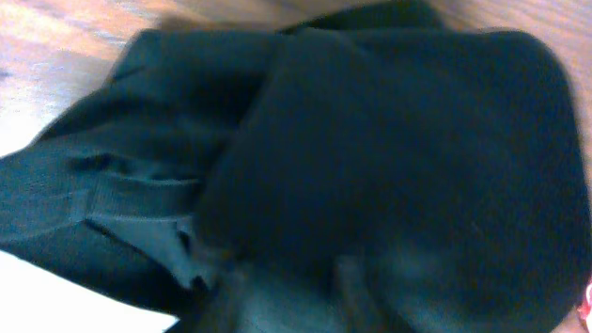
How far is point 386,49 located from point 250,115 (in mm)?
67

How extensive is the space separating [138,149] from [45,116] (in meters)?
0.072

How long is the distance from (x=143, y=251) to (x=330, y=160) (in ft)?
0.296

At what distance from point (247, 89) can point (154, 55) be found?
0.039 m

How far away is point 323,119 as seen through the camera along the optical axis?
0.113m

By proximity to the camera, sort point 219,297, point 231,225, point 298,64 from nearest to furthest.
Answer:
point 219,297, point 231,225, point 298,64

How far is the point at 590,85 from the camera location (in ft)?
0.854

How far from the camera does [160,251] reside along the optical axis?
0.427 feet

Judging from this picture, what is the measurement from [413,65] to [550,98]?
0.066 m

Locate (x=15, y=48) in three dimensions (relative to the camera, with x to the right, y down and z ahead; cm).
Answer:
(-12.2, -5.1, 13.1)

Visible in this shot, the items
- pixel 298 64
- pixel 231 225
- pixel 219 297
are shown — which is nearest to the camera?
pixel 219 297

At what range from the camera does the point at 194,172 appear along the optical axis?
0.373ft

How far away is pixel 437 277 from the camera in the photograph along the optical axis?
4.42 inches

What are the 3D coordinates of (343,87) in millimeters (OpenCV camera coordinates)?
(19, -31, 119)

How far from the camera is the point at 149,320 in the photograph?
174mm

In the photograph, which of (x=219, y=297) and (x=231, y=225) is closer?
(x=219, y=297)

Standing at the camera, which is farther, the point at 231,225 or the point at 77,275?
the point at 77,275

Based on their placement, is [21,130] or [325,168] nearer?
[325,168]

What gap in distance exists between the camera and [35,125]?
13.8cm

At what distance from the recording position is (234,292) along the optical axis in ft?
0.226

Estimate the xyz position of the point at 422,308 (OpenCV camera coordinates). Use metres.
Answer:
(0.046, 0.051, 0.110)

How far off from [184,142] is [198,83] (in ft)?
0.089

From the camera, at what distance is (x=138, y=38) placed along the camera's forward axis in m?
0.123
